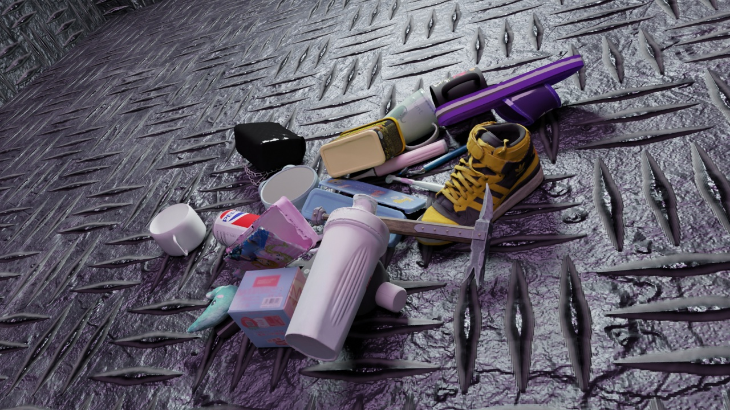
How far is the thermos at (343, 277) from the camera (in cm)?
71.0
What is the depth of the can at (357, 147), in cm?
98.4
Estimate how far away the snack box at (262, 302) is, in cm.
76.9
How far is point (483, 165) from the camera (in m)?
0.77
